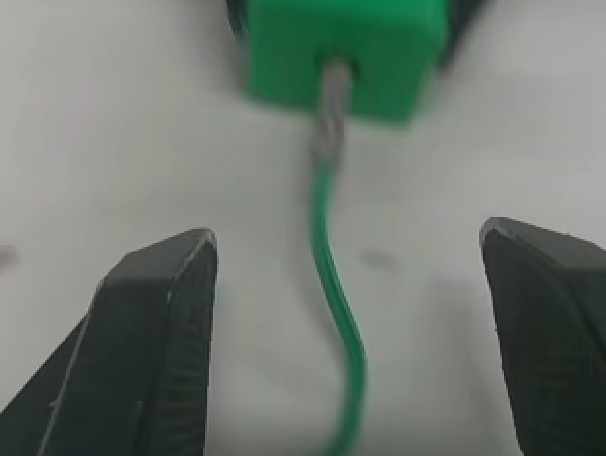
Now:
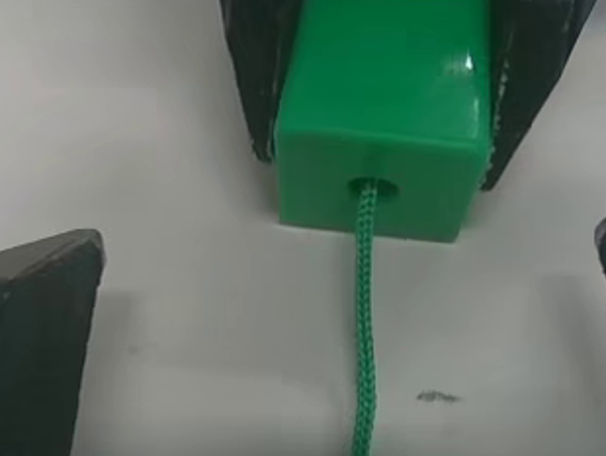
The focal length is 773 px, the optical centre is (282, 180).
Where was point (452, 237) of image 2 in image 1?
[406, 118]
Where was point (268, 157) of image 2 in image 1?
[242, 29]
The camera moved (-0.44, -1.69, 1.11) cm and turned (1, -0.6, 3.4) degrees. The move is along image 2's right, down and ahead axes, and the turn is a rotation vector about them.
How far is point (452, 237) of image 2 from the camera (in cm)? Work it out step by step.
In image 1: (406, 118)
Lens distortion: small
Without the rotation = (406, 118) rotated by (-1, 0.6, -3.4) degrees = (411, 124)
Disparity in y = 124 − 237 = -113 px
Pixels from centre = 124 − 180 = -56 px
Depth = (focal length × move down − pixels from centre × move ahead) ÷ disparity = (773 × (-1.69) − (-56) × 1.11) ÷ (-113) = (-1306.37 − (-62.16)) ÷ (-113) = -1244.21 ÷ (-113) = 11.0 cm
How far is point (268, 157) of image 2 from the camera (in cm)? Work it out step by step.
In image 1: (242, 29)
Lens distortion: small
Without the rotation = (242, 29) rotated by (-1, 0.6, -3.4) degrees = (242, 45)
Disparity in y = 45 − 157 = -112 px
Pixels from centre = 45 − 180 = -135 px
Depth = (focal length × move down − pixels from centre × move ahead) ÷ disparity = (773 × (-1.69) − (-135) × 1.11) ÷ (-112) = (-1306.37 − (-149.85)) ÷ (-112) = -1156.52 ÷ (-112) = 10.3 cm
